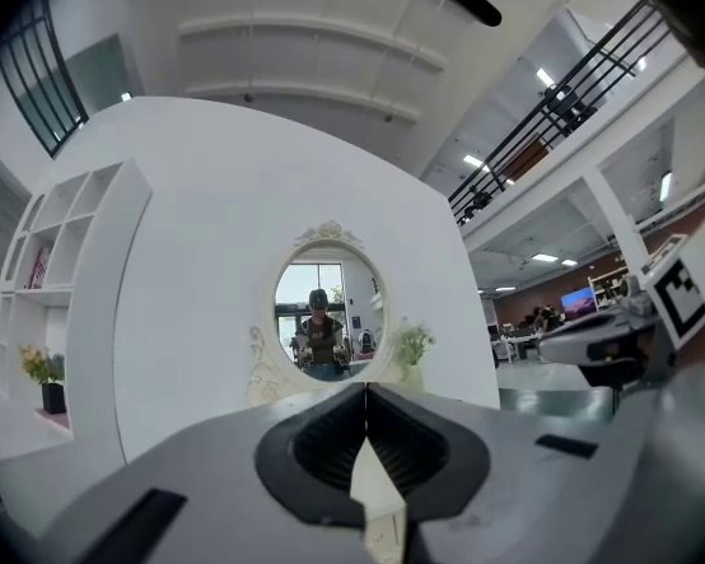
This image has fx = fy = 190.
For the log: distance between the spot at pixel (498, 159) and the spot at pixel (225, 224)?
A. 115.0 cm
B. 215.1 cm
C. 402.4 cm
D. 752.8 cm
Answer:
C. 402.4 cm
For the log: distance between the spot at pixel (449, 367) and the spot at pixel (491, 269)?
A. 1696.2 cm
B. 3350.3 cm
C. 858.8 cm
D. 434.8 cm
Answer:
D. 434.8 cm
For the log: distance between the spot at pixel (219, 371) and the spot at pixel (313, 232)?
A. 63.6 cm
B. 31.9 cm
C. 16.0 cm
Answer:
A. 63.6 cm
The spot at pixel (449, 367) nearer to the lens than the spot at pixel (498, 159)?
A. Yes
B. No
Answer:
A. Yes
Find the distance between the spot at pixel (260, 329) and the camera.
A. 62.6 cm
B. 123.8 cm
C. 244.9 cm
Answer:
A. 62.6 cm
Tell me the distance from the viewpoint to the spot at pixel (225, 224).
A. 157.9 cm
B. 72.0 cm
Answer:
B. 72.0 cm
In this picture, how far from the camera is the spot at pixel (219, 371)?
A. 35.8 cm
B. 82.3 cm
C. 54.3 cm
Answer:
C. 54.3 cm
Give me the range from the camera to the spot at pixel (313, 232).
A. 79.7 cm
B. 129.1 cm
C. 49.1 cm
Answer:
A. 79.7 cm
